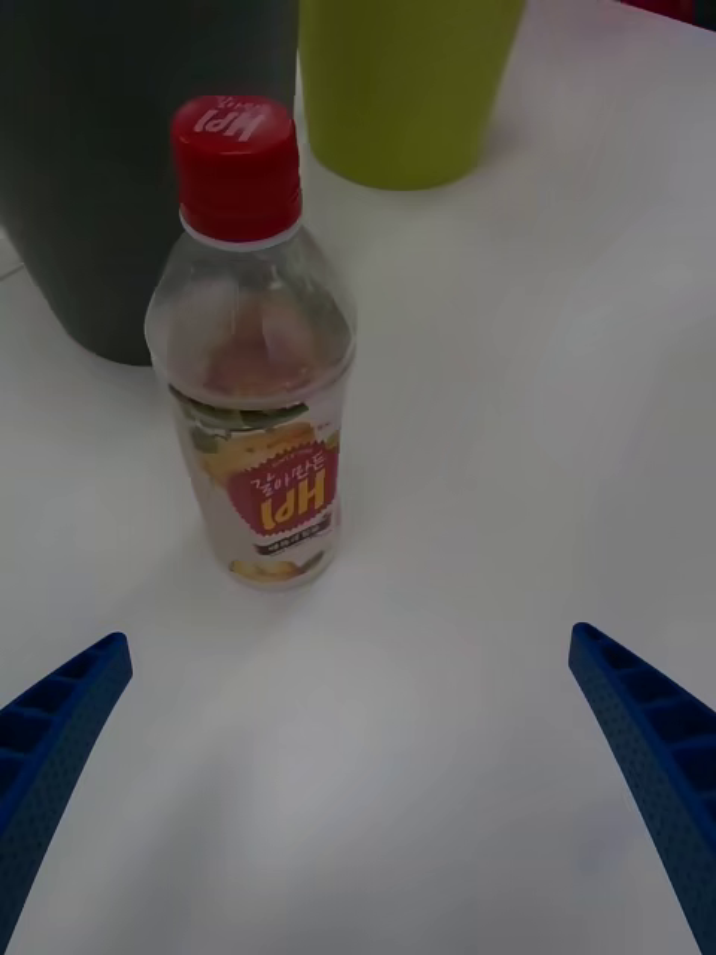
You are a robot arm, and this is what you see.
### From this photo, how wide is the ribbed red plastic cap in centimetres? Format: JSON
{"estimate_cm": 2.9}

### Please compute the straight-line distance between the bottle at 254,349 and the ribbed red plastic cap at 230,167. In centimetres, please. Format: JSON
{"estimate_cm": 4.8}

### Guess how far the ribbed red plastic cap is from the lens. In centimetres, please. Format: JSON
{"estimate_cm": 13.3}

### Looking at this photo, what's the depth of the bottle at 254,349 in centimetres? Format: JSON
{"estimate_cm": 16.6}

